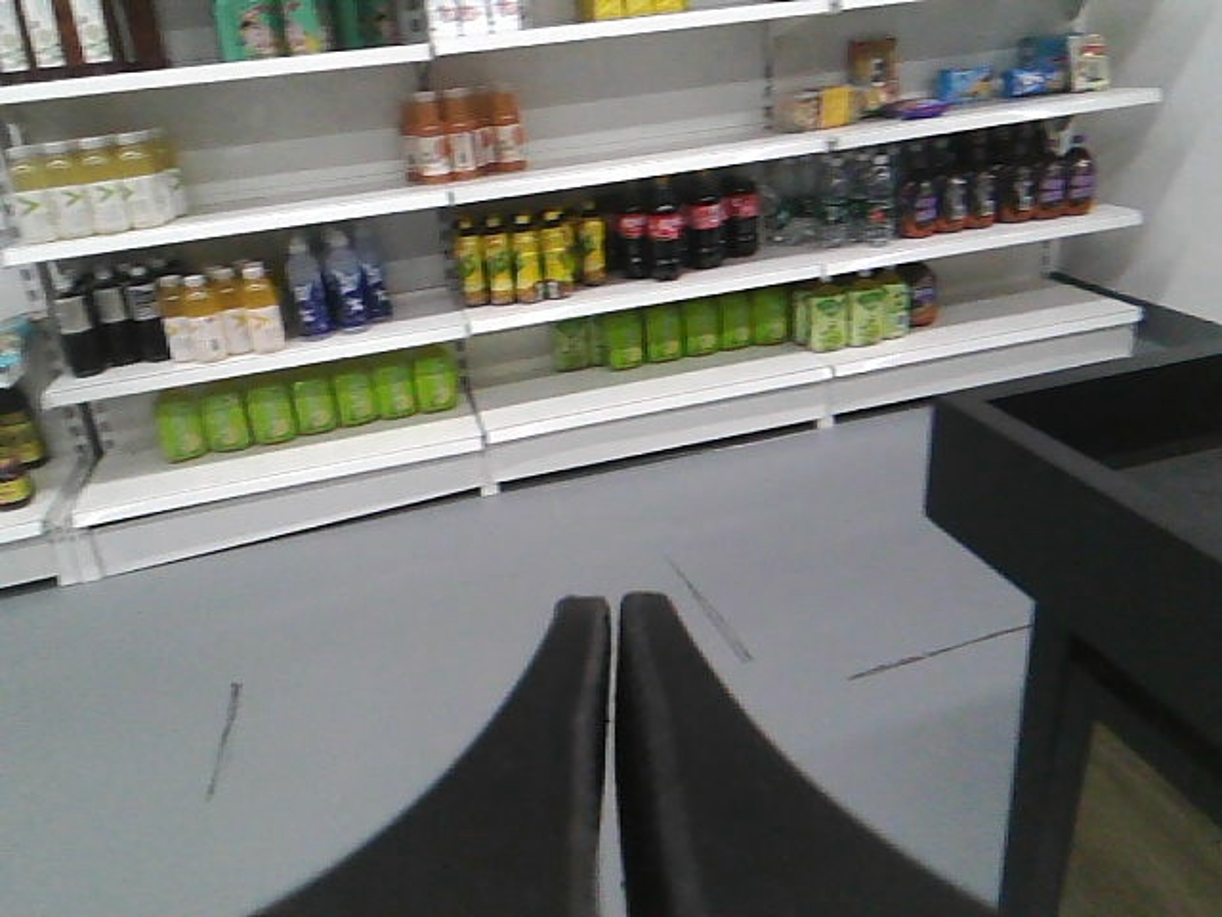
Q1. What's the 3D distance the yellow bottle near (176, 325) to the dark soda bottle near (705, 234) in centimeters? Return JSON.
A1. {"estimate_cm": 120.5}

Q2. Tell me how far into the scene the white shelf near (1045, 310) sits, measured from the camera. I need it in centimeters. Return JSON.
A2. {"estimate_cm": 265.1}

